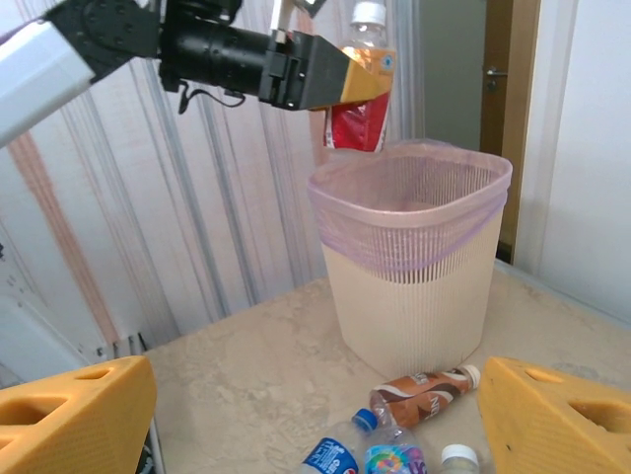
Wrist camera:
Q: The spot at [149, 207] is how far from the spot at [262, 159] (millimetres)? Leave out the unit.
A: 241
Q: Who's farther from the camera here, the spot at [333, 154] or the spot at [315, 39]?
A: spot at [333, 154]
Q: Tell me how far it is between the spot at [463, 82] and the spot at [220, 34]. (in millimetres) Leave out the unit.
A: 1902
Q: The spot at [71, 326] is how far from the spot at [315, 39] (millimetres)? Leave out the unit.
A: 710
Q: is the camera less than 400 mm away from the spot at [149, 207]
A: No.
